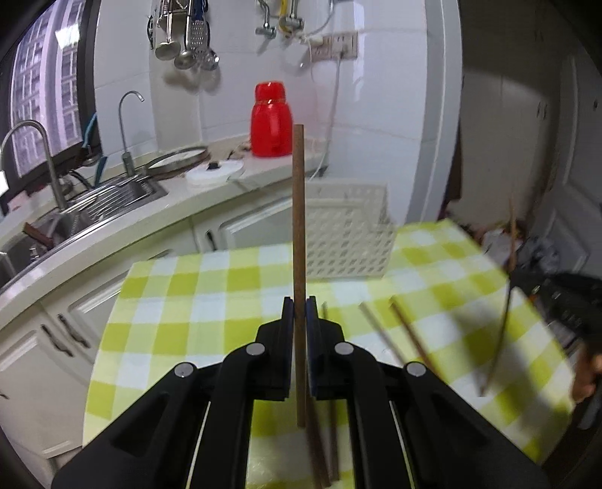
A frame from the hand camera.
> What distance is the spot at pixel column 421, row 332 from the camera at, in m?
0.29 metres
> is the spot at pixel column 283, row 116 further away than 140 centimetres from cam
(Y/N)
N
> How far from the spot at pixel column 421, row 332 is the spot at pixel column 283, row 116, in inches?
25 inches
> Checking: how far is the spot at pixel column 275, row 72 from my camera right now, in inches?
26 inches
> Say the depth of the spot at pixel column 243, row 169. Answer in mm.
551 millimetres
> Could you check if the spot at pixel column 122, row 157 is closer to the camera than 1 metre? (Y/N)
Y
